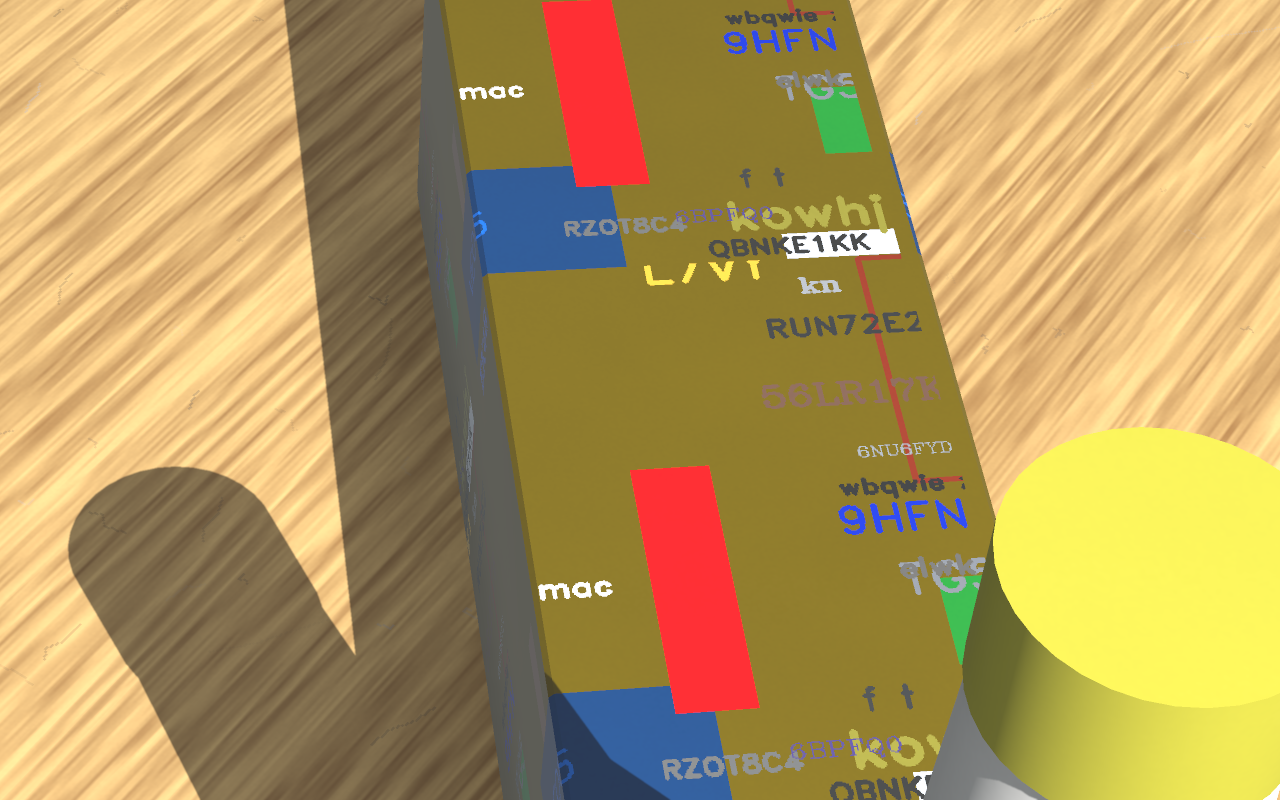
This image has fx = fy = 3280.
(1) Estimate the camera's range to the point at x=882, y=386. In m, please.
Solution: 0.507 m.
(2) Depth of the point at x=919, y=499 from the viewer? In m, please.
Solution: Around 0.492 m.
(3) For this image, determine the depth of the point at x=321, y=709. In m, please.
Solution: The depth is 0.540 m.
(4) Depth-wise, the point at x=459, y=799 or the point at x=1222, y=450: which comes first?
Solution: the point at x=1222, y=450
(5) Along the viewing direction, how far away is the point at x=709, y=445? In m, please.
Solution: Roughly 0.496 m from the viewpoint.
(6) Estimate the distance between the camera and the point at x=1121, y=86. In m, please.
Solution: I'd estimate 0.660 m.
